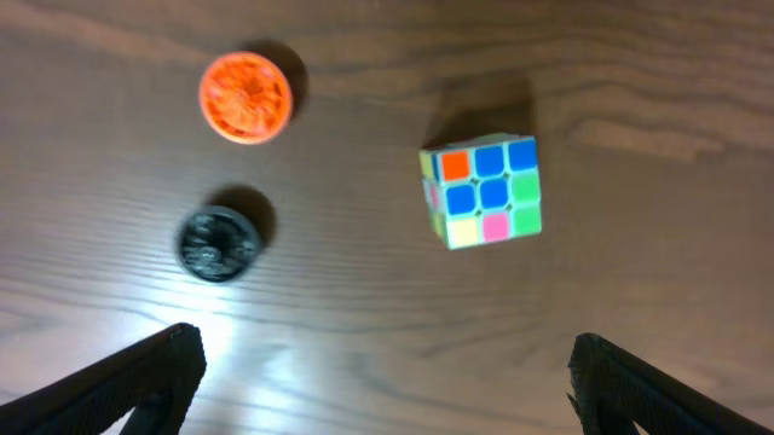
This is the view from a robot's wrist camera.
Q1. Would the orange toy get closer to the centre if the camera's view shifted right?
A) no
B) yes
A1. A)

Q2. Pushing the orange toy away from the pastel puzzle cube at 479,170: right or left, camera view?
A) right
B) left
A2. B)

